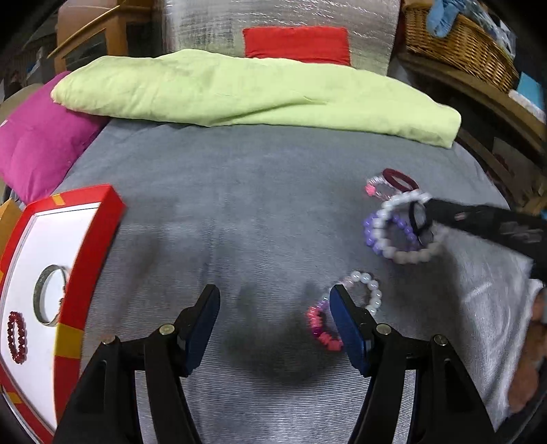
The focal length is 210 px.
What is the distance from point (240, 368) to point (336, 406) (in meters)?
0.064

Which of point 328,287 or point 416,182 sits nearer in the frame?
point 328,287

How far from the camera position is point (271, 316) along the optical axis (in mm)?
129

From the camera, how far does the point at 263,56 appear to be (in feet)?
1.875

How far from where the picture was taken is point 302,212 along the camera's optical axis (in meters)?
0.184

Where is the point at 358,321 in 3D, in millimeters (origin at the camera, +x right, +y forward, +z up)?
(37, 80, -38)

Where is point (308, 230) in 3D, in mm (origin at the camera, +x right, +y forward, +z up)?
(29, 172, 3)

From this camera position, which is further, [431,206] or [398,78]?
[398,78]

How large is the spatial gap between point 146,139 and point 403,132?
0.457 meters

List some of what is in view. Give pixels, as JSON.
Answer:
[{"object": "red tray", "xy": [85, 260]}, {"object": "pink-and-white bracelet", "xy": [369, 290]}]

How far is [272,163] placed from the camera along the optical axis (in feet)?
0.756

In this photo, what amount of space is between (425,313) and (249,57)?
894 millimetres

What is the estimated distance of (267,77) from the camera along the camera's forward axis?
28.5 cm

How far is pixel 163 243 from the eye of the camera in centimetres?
16.3

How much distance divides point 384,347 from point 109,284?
0.627 ft

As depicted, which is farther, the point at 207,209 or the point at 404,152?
the point at 404,152

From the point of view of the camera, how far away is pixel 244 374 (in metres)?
0.104

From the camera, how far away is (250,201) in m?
0.193
